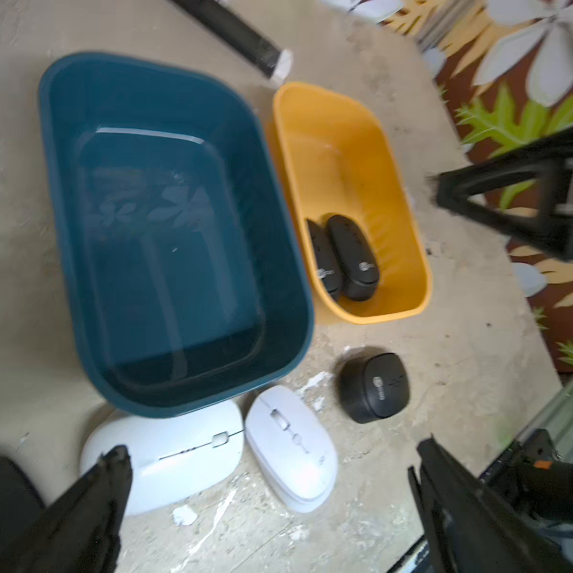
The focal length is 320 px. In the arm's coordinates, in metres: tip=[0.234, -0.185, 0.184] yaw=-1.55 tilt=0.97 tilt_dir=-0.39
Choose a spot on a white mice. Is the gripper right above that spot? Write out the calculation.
White mice: at (168, 461)
Spot straight below the gripper: (171, 440)
Error right in the picture ≈ 0.000 m
Error up in the picture ≈ -0.012 m
Picture right, in the arm's axes = (cos(yaw), sin(yaw)) = (cos(-1.55), sin(-1.55)) = (0.021, -1.000)
Picture up, in the arm's axes = (-sin(yaw), cos(yaw)) = (1.000, 0.021)
Move = error right × picture right + error up × picture up = 0.000 × (0.021, -1.000) + (-0.012) × (1.000, 0.021) = (-0.012, 0.000) m
New position = tip + move = (0.234, -0.185) + (-0.012, 0.000) = (0.222, -0.185) m
Distance to move = √((-0.012)² + 0.000²) = 0.012 m
Lined up (within 0.02 m)? 0.012 < 0.02, so yes
